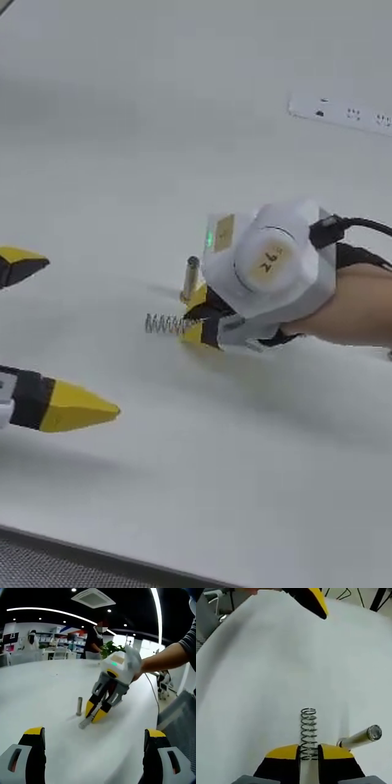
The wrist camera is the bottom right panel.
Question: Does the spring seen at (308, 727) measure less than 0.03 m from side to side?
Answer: yes

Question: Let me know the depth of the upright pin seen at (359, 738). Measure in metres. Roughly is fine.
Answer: 0.09 m

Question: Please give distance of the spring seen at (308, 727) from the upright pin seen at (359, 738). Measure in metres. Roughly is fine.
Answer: 0.06 m

